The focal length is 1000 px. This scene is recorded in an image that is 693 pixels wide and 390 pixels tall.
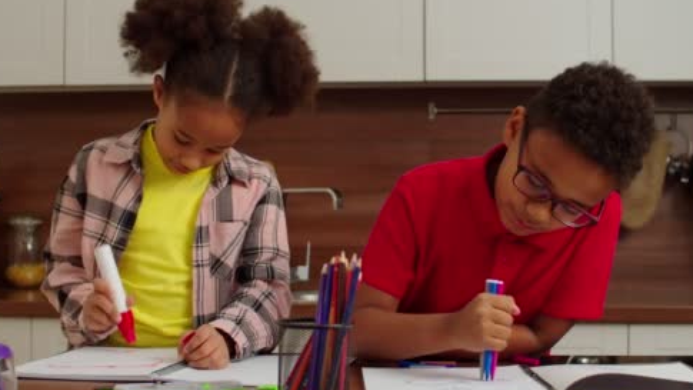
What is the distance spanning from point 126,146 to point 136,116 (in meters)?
1.40

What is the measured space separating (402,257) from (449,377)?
1.00ft

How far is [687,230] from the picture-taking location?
281cm

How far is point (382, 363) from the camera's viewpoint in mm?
1249

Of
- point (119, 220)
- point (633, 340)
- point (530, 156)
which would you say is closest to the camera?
point (530, 156)

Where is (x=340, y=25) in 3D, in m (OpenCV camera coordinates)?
(-0.01, -0.44, 2.60)

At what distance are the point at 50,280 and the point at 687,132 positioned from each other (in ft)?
6.45

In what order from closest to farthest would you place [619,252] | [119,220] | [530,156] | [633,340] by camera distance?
[530,156] → [119,220] → [633,340] → [619,252]

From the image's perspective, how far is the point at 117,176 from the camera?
1.49 meters

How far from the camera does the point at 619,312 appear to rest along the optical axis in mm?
2328

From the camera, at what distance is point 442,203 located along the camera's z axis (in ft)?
4.69

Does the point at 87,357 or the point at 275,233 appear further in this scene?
the point at 275,233

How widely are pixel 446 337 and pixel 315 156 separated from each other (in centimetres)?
171

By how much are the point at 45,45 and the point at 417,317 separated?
176 cm

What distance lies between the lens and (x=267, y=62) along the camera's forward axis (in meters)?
1.51

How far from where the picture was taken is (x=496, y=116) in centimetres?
282

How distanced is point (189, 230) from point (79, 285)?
7.1 inches

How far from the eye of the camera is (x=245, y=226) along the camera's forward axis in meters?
1.52

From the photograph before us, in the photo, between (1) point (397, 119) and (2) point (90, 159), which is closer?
(2) point (90, 159)

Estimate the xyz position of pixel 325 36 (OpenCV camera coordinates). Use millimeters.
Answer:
(-56, -413, 2598)

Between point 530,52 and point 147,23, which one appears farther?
point 530,52

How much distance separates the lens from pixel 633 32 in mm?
2569

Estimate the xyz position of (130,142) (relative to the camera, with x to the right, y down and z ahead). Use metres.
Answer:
(-0.33, -0.08, 1.52)
